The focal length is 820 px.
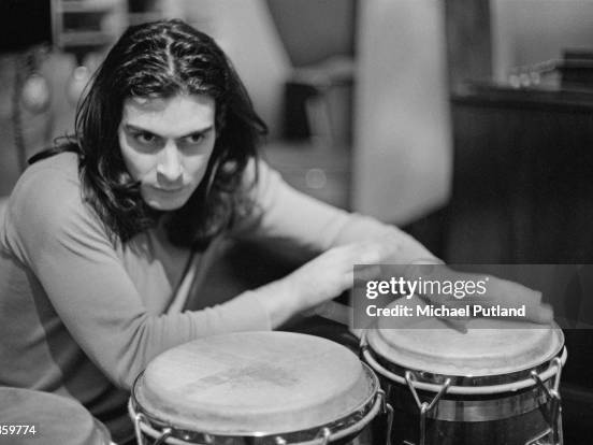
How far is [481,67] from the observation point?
3.48 m

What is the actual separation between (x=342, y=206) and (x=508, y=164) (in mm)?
1595

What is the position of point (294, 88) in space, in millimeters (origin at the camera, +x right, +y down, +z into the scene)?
(-11, -910, 5570)

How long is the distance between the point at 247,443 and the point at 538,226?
192 cm

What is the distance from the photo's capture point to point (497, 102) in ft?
9.75

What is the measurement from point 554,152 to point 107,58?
1661mm

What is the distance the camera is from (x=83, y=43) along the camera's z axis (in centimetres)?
452

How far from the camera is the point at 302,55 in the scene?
579 cm

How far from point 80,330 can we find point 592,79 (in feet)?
6.83

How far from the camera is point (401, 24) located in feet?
12.6

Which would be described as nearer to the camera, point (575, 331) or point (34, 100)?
point (575, 331)

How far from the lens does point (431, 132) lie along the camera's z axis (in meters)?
4.00

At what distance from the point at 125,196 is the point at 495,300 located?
0.79 meters

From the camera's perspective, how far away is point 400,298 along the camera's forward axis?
1734 millimetres

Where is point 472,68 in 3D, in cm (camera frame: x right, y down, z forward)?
(73, -64, 342)

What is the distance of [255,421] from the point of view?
122 cm

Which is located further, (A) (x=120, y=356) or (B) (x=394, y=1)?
(B) (x=394, y=1)

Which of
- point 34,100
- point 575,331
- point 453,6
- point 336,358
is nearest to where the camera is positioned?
point 336,358

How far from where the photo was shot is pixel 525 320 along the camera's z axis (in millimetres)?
1603

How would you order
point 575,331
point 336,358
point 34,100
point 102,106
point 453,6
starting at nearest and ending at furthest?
point 336,358, point 102,106, point 575,331, point 453,6, point 34,100

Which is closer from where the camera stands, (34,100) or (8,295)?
(8,295)

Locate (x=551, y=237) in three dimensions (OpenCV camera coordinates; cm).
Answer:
(88, 5, 284)

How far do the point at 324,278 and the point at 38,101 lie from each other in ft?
9.90
